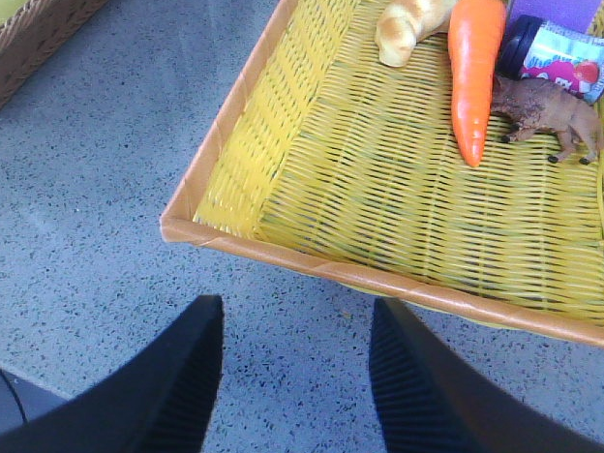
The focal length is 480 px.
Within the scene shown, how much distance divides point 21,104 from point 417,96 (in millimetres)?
317

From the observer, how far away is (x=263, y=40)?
311 millimetres

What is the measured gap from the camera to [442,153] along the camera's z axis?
0.345 metres

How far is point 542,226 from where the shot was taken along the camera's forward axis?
31.1cm

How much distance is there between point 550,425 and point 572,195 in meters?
0.304

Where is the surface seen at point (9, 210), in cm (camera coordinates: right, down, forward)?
(-20.5, -1.1, 33.5)

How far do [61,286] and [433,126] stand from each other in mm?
283

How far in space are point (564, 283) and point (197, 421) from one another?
0.262m

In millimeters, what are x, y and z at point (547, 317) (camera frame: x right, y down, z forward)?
(115, 43, 227)

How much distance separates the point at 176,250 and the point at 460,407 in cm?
27.2

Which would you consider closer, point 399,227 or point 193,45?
point 399,227

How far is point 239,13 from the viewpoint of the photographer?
0.448 metres

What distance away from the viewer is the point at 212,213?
269 millimetres

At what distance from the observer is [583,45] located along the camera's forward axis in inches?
13.72

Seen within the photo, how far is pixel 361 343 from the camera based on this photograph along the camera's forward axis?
0.287m

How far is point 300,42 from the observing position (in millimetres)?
349

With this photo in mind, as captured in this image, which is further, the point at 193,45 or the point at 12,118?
the point at 193,45

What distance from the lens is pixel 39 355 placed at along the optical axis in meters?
0.287

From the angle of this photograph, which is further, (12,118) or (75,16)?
(75,16)

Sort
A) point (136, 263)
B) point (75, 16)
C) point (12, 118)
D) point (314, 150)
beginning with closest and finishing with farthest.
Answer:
point (136, 263)
point (314, 150)
point (12, 118)
point (75, 16)

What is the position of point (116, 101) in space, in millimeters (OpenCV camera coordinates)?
(-151, -102, 388)

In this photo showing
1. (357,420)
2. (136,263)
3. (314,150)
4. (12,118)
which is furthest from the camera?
(12,118)

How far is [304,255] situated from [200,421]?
142 mm
